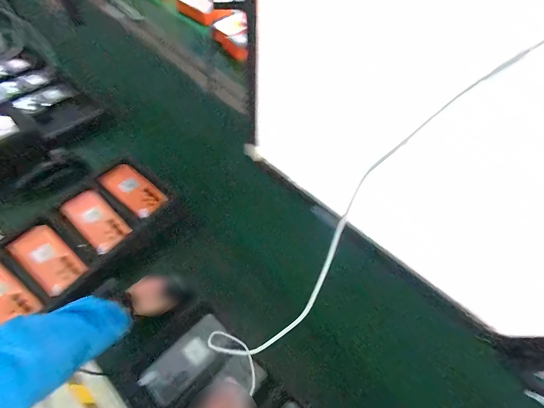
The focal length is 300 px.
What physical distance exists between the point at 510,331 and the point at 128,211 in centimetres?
74.2

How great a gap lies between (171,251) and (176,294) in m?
0.105

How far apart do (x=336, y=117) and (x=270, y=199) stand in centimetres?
39.5

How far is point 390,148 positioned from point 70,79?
3.546ft

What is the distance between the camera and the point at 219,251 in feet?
2.364

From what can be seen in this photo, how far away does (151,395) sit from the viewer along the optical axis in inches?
21.42

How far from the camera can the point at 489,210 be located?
315mm

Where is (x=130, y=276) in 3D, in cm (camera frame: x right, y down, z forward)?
(-31.6, 16.1, 65.4)

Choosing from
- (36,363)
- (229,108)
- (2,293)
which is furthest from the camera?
(229,108)

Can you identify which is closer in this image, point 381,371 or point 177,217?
point 381,371

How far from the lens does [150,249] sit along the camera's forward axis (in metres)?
0.709

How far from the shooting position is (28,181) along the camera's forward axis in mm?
810

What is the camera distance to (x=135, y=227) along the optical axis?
2.363 ft

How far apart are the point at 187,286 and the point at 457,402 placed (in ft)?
1.854

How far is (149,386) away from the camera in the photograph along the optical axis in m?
0.551

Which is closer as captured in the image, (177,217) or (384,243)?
(384,243)

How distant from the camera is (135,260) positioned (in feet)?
2.254

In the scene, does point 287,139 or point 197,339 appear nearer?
point 287,139

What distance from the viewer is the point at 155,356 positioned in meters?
0.583

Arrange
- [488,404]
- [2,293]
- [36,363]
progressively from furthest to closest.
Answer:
1. [2,293]
2. [488,404]
3. [36,363]

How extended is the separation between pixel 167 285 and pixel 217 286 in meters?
0.109

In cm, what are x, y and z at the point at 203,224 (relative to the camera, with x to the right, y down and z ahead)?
(-17.7, 5.3, 75.2)

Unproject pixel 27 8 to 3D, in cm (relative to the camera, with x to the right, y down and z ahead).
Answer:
(-73.1, -58.2, 85.0)
